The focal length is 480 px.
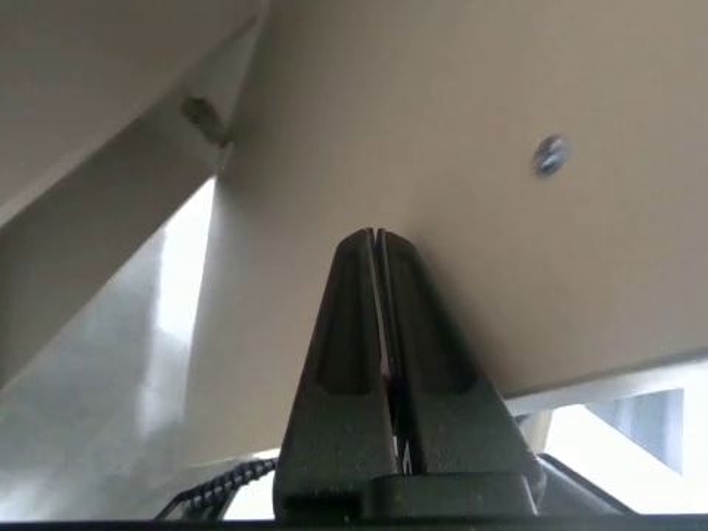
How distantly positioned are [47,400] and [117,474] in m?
0.126

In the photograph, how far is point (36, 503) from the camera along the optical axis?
20.98 inches

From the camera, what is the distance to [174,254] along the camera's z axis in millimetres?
715

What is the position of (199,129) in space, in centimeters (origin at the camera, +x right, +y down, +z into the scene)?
(-18.5, -16.3, 56.9)

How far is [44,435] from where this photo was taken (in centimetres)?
56.1

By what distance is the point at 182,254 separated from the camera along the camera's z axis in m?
0.721

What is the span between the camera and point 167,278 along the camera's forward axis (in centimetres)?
69.8

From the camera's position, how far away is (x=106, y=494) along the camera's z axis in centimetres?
56.7

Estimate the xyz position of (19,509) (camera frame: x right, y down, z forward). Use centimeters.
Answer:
(-38.3, 28.0, 52.8)

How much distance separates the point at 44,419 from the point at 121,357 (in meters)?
0.112

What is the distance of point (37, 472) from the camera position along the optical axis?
54.4cm

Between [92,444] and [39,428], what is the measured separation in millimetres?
64

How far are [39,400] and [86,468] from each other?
102mm

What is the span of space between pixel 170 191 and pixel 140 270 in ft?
0.516

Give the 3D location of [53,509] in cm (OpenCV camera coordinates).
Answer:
(-35.2, 28.6, 54.1)

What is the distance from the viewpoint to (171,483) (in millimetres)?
602

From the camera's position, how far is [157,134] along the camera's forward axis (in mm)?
596
